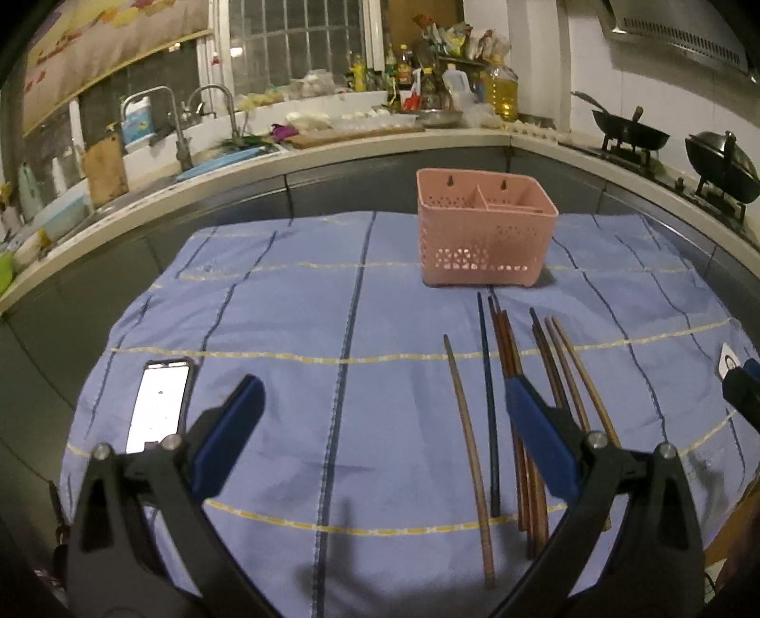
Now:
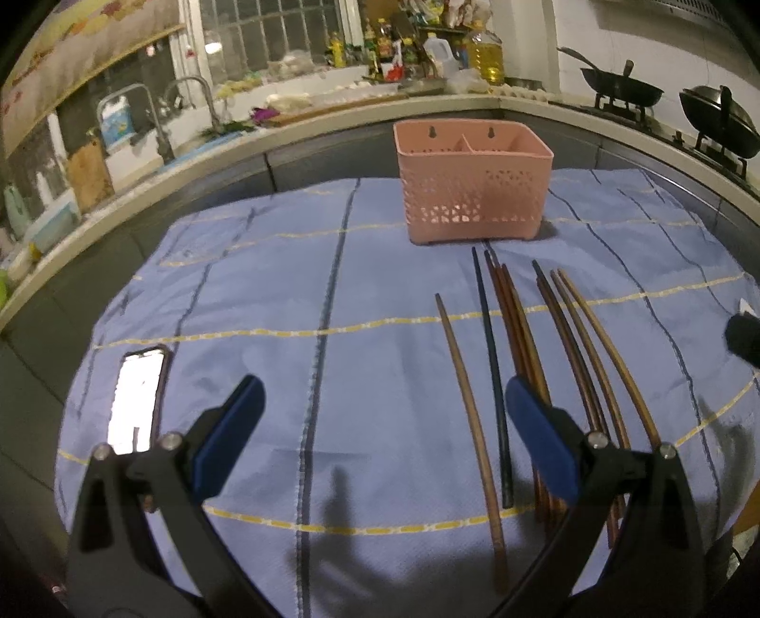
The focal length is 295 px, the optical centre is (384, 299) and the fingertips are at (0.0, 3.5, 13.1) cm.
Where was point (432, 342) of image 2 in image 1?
[439, 376]
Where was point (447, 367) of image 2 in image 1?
[450, 399]
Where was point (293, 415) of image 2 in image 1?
[316, 432]
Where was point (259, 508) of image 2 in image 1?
[283, 511]
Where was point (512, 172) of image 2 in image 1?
[519, 228]
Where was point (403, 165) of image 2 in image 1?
[423, 216]
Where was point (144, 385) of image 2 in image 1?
[162, 394]
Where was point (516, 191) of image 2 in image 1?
[521, 244]
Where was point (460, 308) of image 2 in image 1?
[464, 348]
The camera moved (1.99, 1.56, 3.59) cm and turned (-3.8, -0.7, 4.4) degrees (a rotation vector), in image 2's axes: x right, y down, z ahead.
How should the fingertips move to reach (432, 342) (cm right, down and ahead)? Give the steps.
Match in image 1: (439, 376)
Lens distortion: too large to triangulate
Depth ≈ 22.2 cm
Right of the camera = (x − centre x) × depth / focal length = (432 − 384) × 22.2 / 295 = 3.6 cm
Down from the camera = (y − centre y) × depth / focal length = (342 − 299) × 22.2 / 295 = 3.2 cm
From the fingertips = (right, down, depth) − fingertips = (3.6, 3.2, 22.2) − (0.0, 3.5, 13.1) = (3.6, -0.3, 9.1) cm
If I closed now, would that point be between the fingertips? no
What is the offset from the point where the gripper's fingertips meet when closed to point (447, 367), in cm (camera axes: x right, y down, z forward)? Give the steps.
Match in image 1: (450, 399)
Lens distortion: too large to triangulate
Depth ≈ 20.5 cm
Right of the camera ≈ 4.5 cm
Down from the camera ≈ 4.9 cm
From the fingertips = (right, down, depth) − fingertips = (4.5, 4.9, 20.5) − (0.0, 3.5, 13.1) = (4.5, 1.4, 7.4) cm
If I closed now, would that point be between the fingertips? no
